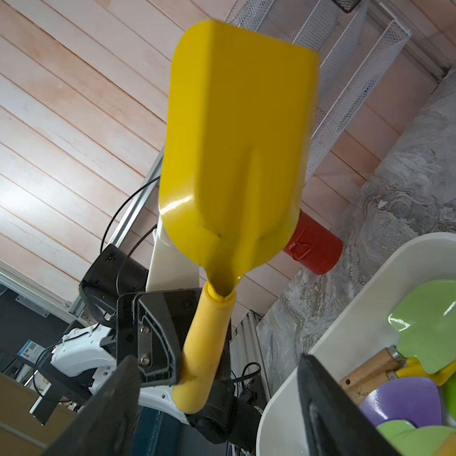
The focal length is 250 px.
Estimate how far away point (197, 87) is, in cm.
9.0
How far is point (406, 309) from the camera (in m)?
0.309
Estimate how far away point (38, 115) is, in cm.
63.1
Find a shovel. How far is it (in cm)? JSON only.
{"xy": [238, 138], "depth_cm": 9.4}
